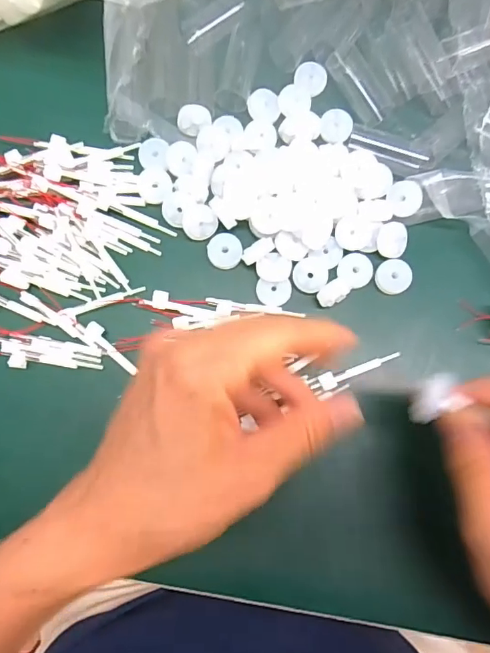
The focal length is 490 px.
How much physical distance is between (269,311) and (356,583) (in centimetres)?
17.5

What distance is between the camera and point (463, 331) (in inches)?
11.43

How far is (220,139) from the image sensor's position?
30.0cm

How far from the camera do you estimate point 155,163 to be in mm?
298

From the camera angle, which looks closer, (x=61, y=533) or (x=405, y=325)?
(x=61, y=533)

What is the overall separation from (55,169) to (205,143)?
92mm

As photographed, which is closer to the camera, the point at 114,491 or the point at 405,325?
the point at 114,491

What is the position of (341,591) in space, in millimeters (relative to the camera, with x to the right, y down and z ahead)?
(59, 163, 298)

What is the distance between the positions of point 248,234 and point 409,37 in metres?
0.163

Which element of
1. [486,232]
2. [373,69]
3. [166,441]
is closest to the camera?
[166,441]

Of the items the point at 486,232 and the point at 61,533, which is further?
the point at 486,232

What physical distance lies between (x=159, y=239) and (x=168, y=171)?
4.2cm

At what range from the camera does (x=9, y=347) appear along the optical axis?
0.282 metres

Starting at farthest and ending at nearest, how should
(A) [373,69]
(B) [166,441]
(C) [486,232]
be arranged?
(A) [373,69] > (C) [486,232] > (B) [166,441]

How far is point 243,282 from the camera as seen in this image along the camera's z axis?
11.48 inches

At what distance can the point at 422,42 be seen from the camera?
0.997ft

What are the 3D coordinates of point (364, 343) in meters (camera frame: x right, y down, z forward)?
(0.072, 0.010, 0.292)

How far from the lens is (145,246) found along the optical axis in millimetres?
297

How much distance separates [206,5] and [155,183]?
12.3 centimetres

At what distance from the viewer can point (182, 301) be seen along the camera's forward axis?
0.953 ft

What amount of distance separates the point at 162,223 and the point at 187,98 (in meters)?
0.079

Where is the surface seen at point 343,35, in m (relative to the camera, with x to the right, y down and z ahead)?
(0.064, -0.188, 0.313)

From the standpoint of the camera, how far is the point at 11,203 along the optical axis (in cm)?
29.2
